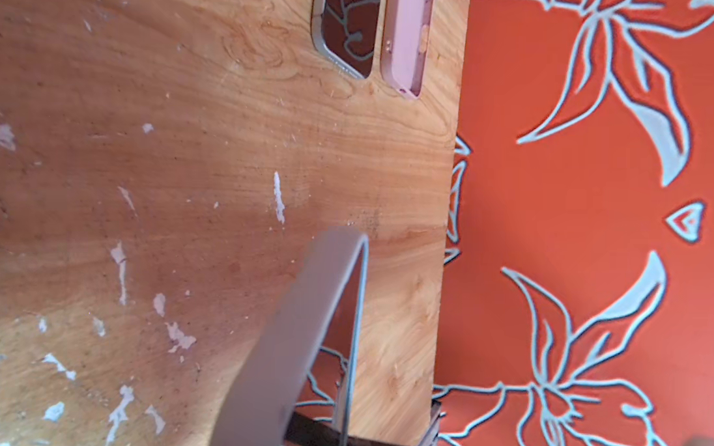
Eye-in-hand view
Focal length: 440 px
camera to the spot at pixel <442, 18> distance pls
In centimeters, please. About 47.5 centimeters.
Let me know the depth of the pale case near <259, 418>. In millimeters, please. 63 millimeters, roughly.
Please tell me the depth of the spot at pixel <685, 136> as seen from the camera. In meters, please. Estimated at 0.552 meters.
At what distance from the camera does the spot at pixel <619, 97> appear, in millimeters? The spot at pixel <619, 97> sits about 577 millimeters away.
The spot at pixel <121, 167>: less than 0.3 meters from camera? Yep.
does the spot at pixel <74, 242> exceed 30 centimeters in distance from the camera Nope.
